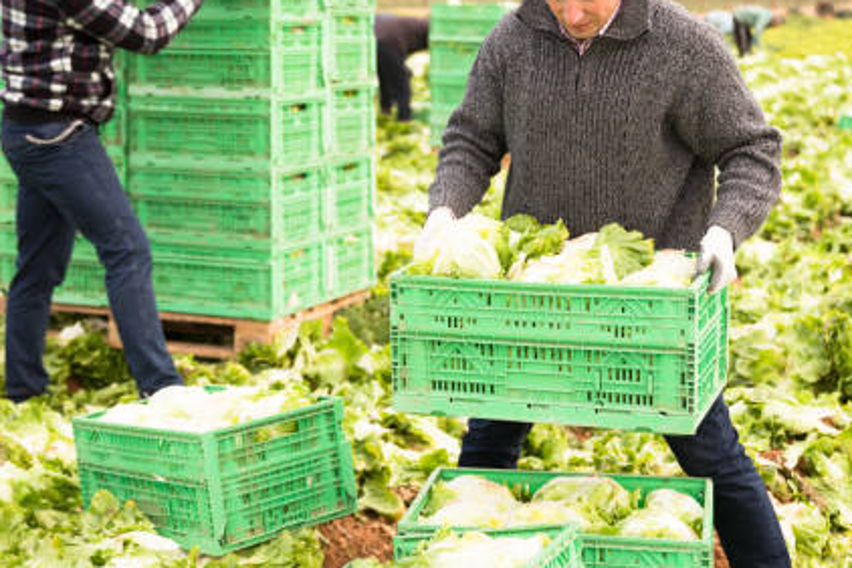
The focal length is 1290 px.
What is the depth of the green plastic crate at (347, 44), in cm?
695.3
